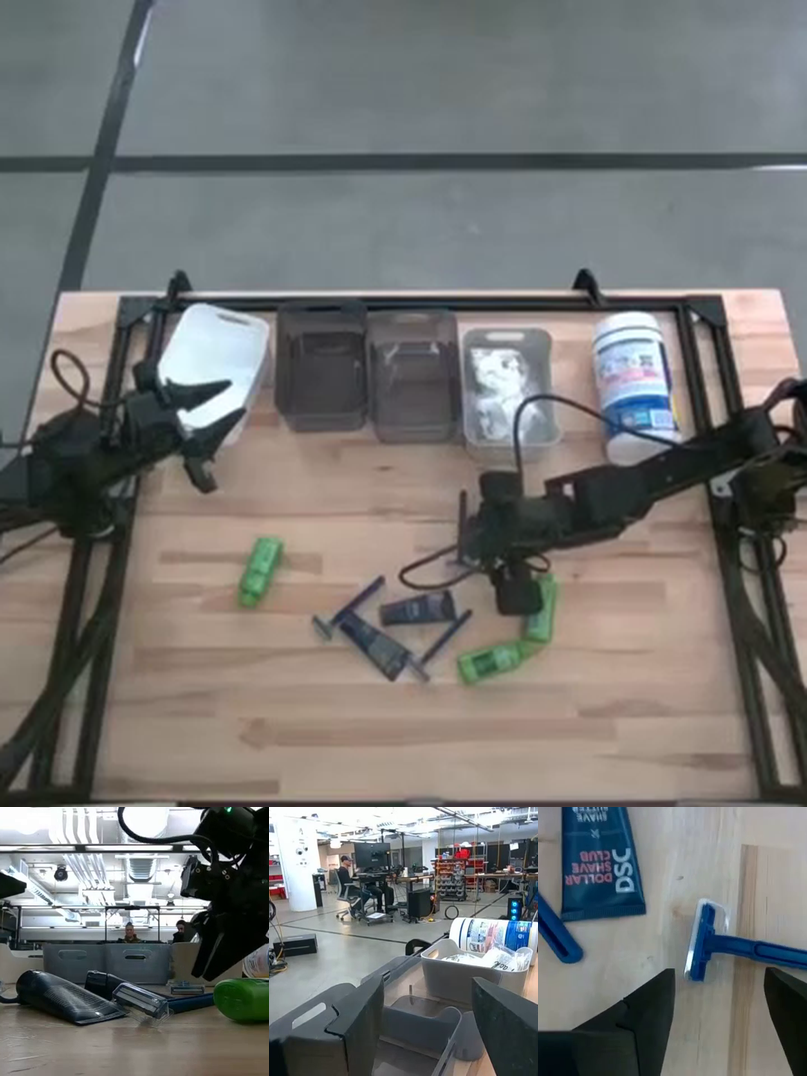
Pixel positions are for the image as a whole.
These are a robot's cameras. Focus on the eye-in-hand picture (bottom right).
Operator: If you measured straight from the dark tube @ [602, 871] to the point at [725, 862] with a ruler, what would you get?
A. 7 centimeters
B. 3 centimeters
C. 5 centimeters
Robot: A
Operator: how far away is the point at [540, 979] from the camera in this shot
A. 5 centimeters
B. 3 centimeters
C. 13 centimeters
D. 8 centimeters
Robot: C
Operator: Could you figure out which of the point at [725, 862] and the blue razor @ [792, 956] is farther away?
A. the point at [725, 862]
B. the blue razor @ [792, 956]
Robot: A
Operator: How far does the camera sit from the dark tube @ [602, 871]?
A. 14 centimeters
B. 49 centimeters
C. 26 centimeters
Robot: A
Operator: Range to the point at [772, 861]?
A. 36 centimeters
B. 22 centimeters
C. 58 centimeters
D. 14 centimeters
Robot: D
Operator: please estimate depth for the point at [596, 939]
A. 6 centimeters
B. 9 centimeters
C. 14 centimeters
D. 4 centimeters
Robot: C
